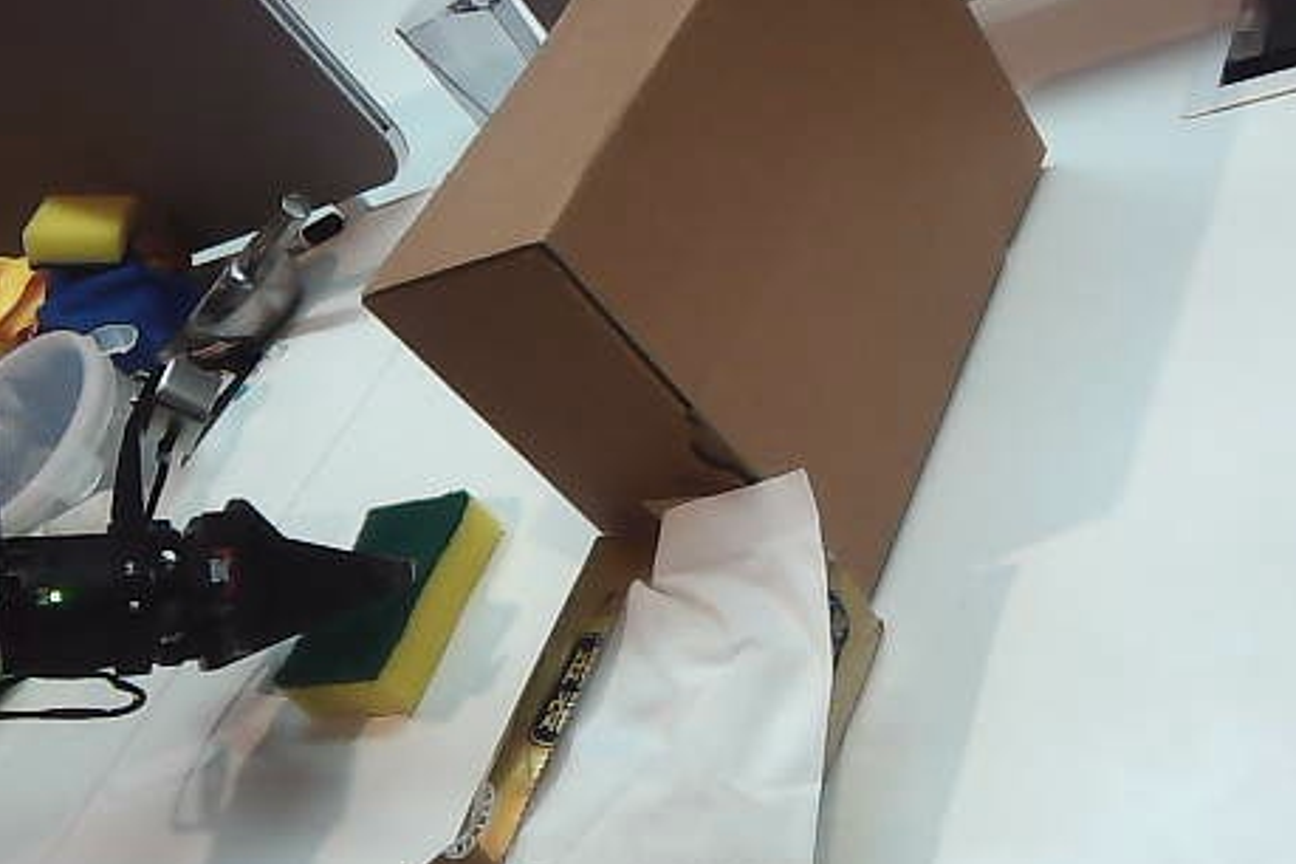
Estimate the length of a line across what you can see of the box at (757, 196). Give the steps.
Physical size: about 18.6 cm
Opposite edges: (546, 46), (969, 348)
Apparent size = sqrt((969 - 546)^2 + (348 - 46)^2) = 520 px
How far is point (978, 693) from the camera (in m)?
0.388
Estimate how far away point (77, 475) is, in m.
0.837
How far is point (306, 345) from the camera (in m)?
0.917
